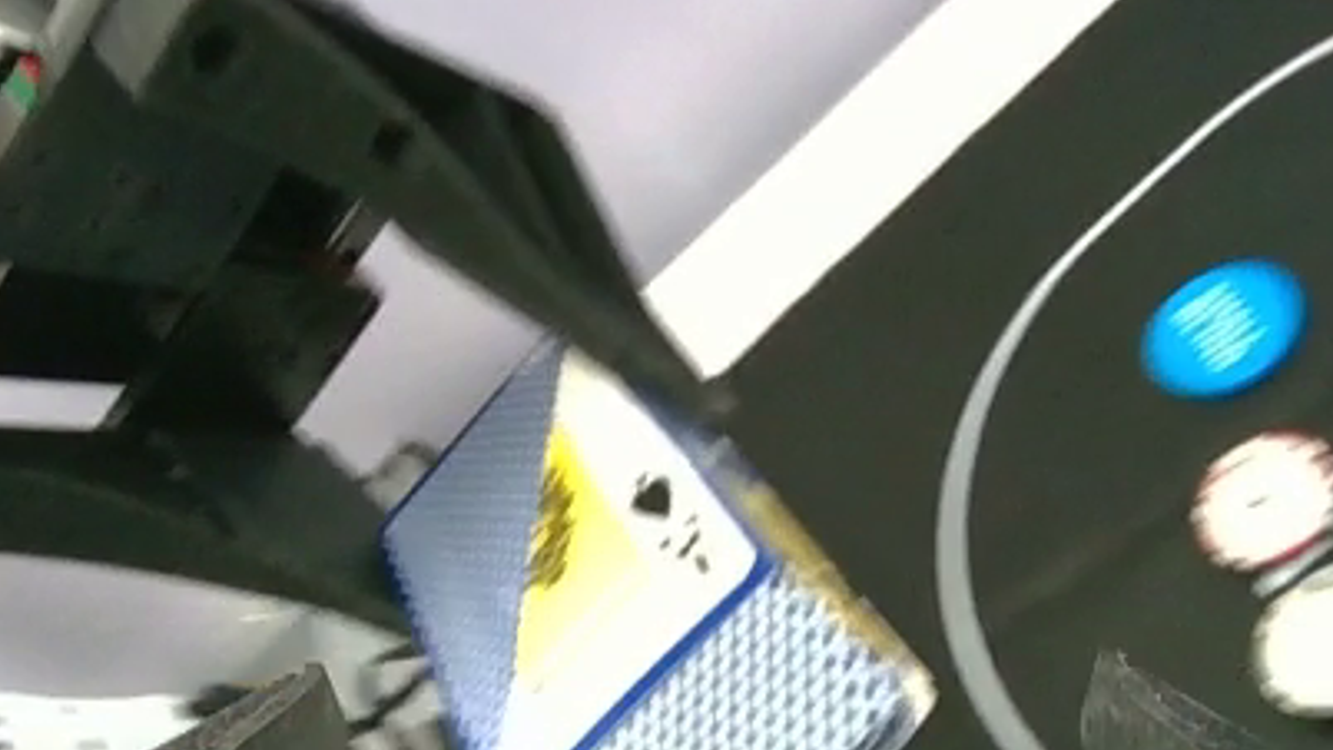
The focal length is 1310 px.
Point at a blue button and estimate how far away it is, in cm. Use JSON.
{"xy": [1225, 330], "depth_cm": 45.4}
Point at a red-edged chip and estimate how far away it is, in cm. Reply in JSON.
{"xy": [1268, 496], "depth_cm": 41.7}
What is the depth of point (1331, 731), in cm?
38.0
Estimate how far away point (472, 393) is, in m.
0.74
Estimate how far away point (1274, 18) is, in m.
0.51
